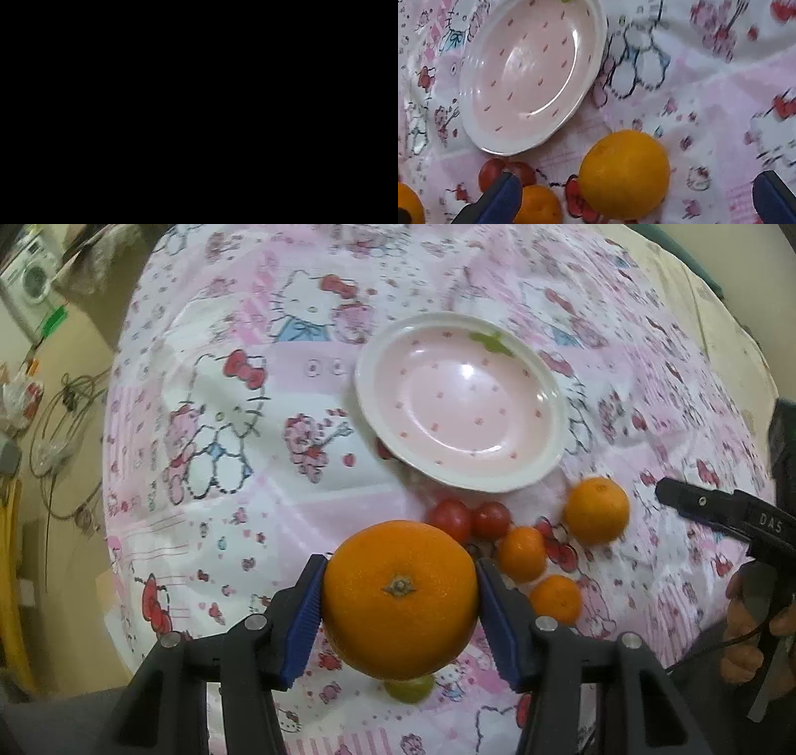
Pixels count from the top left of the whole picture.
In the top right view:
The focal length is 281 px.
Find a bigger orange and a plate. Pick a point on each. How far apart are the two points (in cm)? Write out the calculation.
Bigger orange: at (624, 174), depth ≈ 16.3 cm
Plate: at (533, 70), depth ≈ 27.9 cm
Gap across the image ≈ 12.5 cm
Depth gap = 27.9 − 16.3 = 11.6 cm
Distance = √(gap across the image² + depth gap²) = √(12.5² + 11.6²) = 17.1 cm
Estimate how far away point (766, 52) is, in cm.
19.4
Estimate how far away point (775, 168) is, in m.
0.159
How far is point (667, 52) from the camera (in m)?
0.220
